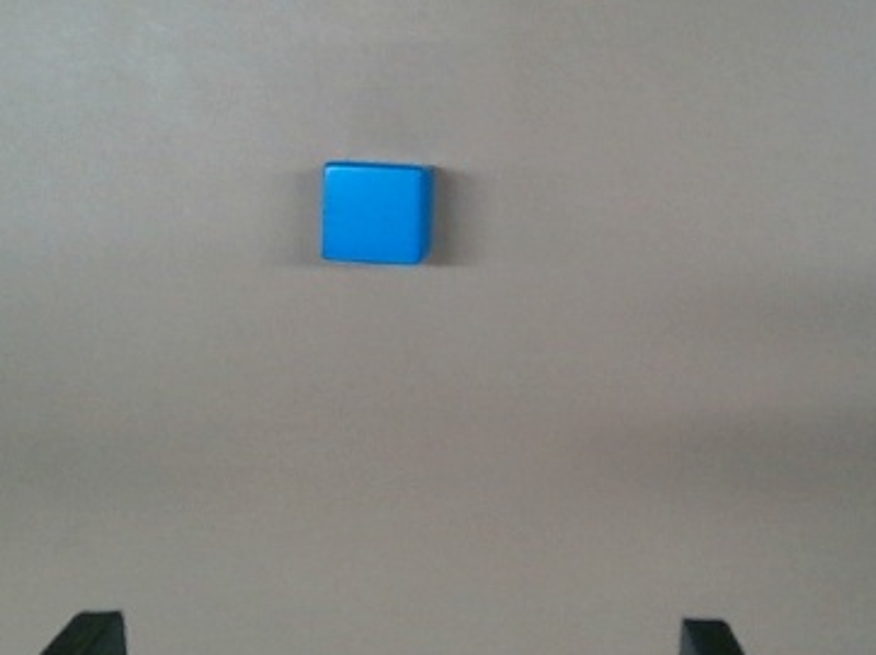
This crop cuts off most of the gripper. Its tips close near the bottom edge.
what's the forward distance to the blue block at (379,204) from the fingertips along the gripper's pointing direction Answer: 30.6 cm
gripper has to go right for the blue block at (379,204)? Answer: no
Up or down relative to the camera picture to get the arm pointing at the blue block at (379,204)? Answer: up
